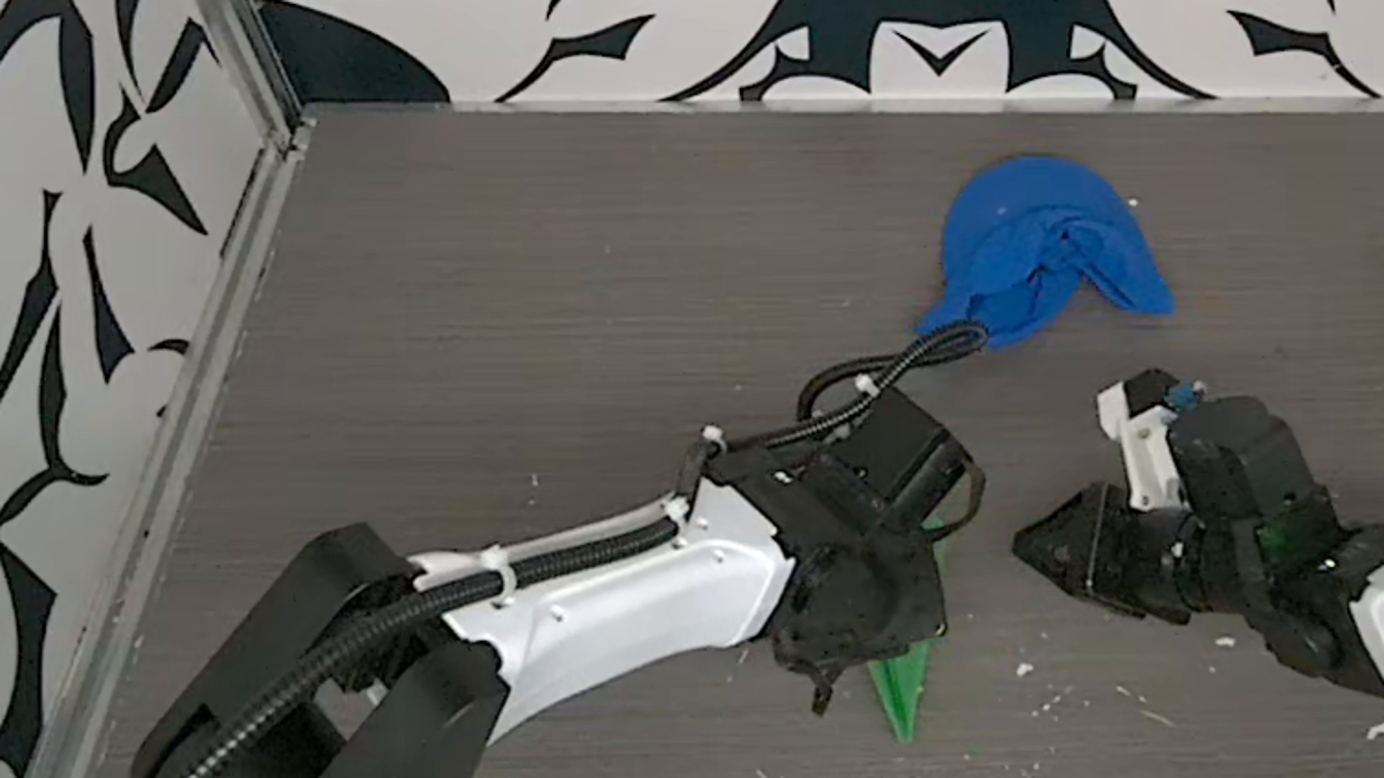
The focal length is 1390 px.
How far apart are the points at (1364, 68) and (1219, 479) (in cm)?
66.3
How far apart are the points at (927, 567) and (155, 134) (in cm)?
71.3
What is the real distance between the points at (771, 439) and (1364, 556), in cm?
30.4
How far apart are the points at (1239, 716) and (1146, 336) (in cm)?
30.4
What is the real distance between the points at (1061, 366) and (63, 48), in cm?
76.3
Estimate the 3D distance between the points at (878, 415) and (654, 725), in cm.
30.1
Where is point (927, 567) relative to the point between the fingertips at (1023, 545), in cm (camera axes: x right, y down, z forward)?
-6.6, -0.8, -9.7
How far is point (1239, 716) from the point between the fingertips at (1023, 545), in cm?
17.4
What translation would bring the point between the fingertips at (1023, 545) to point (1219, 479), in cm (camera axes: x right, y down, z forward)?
8.7, -7.1, -17.1
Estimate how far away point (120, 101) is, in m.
1.052
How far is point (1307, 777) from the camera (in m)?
0.870
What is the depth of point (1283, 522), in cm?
72.7
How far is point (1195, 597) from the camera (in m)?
0.784
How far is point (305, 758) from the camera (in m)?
0.456
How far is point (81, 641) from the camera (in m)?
0.978
